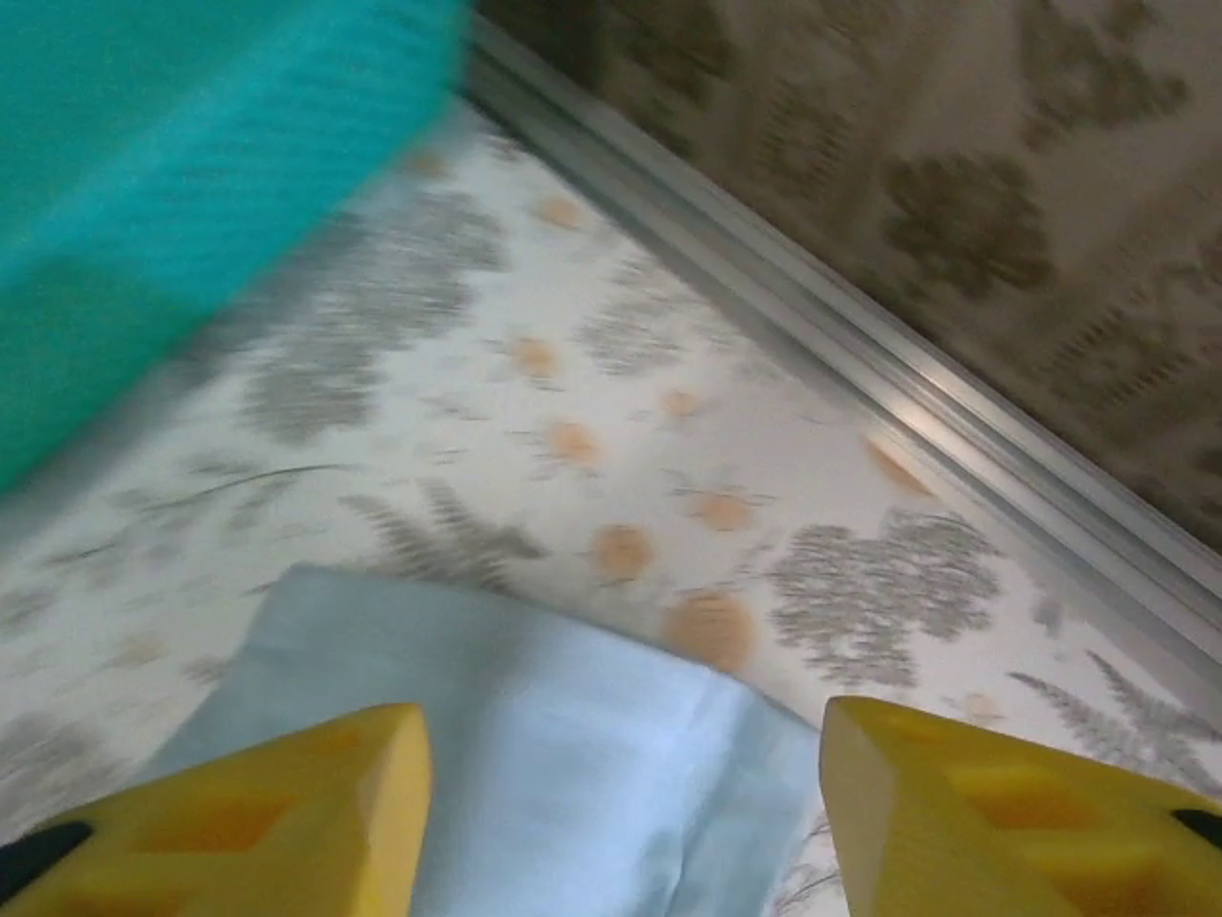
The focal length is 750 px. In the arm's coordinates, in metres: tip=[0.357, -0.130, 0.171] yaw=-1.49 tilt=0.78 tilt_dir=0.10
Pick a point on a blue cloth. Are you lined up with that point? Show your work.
Blue cloth: at (617, 782)
Where the gripper would land, going straight down: (633, 733)
Offset right in the image ≈ -0.005 m
Offset up in the image ≈ -0.014 m
Image right, in the arm's axes = (cos(yaw), sin(yaw)) = (cos(-1.49), sin(-1.49)) = (0.081, -0.997)
Image up, in the arm's axes = (-sin(yaw), cos(yaw)) = (0.997, 0.081)
Move = offset right × image right + offset up × image up = -0.005 × (0.081, -0.997) + (-0.014) × (0.997, 0.081) = (-0.014, 0.004) m
Target = tip + move = (0.357, -0.130) + (-0.014, 0.004) = (0.343, -0.126) m
Distance to move = √((-0.014)² + 0.004²) = 0.015 m
Lined up (within 0.02 m)? 0.015 < 0.02, so yes
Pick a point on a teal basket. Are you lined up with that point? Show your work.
Teal basket: at (180, 142)
Where the gripper would land, going straight down: (633, 733)
Offset right in the image ≈ -0.117 m
Offset up in the image ≈ 0.150 m
Image right, in the arm's axes = (cos(yaw), sin(yaw)) = (cos(-1.49), sin(-1.49)) = (0.081, -0.997)
Image up, in the arm's axes = (-sin(yaw), cos(yaw)) = (0.997, 0.081)
Move = offset right × image right + offset up × image up = -0.117 × (0.081, -0.997) + 0.150 × (0.997, 0.081) = (0.140, 0.129) m
Target = tip + move = (0.357, -0.130) + (0.140, 0.129) = (0.497, -0.001) m
Distance to move = √(0.140² + 0.129²) = 0.190 m
Lined up (within 0.02 m)? 0.190 ≥ 0.02, so no
